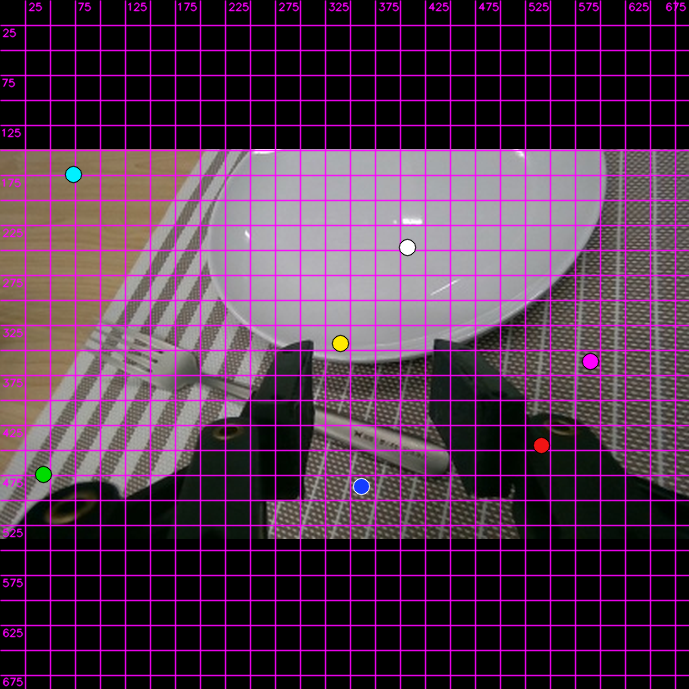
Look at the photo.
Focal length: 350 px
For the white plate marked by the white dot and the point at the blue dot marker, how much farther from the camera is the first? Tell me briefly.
I'd say 4.3 cm.
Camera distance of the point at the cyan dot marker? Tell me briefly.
I'd estimate 32.4 cm.
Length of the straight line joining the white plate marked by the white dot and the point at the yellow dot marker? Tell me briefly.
Around 6.6 cm, point to point.
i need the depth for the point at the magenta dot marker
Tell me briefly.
Roughly 13.7 cm from the viewpoint.
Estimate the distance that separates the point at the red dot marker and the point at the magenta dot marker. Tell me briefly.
The distance is about 9.7 cm.
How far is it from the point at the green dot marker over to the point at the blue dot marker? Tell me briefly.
Somewhere around 17.2 cm.
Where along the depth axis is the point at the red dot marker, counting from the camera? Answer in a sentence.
The point at the red dot marker sits about 6.3 cm away.
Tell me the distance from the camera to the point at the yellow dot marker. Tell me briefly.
I'd say 15.5 cm.
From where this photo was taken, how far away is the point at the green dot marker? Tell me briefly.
18.5 cm or so.
